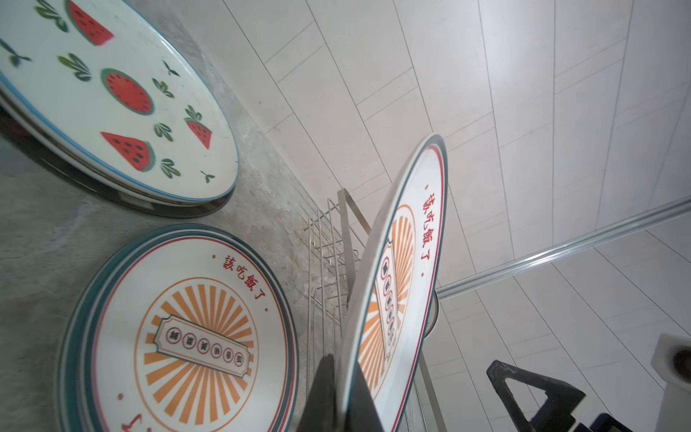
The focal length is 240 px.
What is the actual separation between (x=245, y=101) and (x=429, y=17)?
1.269 ft

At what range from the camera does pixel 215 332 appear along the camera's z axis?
0.207m

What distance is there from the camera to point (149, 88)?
23.8cm

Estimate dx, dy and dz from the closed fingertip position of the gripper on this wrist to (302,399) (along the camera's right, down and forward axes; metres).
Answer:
(-0.038, 0.146, 0.206)

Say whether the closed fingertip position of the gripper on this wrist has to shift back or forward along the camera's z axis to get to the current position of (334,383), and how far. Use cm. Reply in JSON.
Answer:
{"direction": "back", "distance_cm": 1.7}

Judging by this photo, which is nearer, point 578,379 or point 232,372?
point 232,372

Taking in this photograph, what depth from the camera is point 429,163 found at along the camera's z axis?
15.3 centimetres

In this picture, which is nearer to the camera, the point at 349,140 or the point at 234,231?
the point at 234,231

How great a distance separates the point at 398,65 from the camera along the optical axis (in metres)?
0.486

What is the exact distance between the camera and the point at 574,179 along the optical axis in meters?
0.668

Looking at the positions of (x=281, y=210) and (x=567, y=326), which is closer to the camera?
(x=281, y=210)

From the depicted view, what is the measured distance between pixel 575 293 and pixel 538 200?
0.312 meters

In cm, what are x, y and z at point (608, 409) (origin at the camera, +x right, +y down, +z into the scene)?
(67.9, 40.9, 59.1)

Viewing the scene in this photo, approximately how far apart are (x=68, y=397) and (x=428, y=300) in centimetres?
24.1

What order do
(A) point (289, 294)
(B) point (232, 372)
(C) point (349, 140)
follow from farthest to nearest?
(C) point (349, 140)
(A) point (289, 294)
(B) point (232, 372)

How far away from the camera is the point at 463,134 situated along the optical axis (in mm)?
578

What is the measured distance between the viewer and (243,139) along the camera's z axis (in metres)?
0.426

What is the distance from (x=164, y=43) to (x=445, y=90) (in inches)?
19.84

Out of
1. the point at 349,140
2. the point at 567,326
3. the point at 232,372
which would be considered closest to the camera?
the point at 232,372

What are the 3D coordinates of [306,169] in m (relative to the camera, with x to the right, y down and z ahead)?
(-0.070, -0.145, 0.620)

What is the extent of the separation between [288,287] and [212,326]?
0.551 ft

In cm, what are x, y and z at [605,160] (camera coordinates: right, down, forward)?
(72.1, -17.3, 63.7)

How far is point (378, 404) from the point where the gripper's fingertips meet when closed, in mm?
93

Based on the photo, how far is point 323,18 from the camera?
1.435ft

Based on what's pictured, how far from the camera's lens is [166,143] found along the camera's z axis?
9.00 inches

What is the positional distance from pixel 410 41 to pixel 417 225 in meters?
0.448

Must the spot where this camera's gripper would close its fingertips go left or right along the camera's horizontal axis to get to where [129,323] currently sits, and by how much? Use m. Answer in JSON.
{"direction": "left", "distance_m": 0.127}
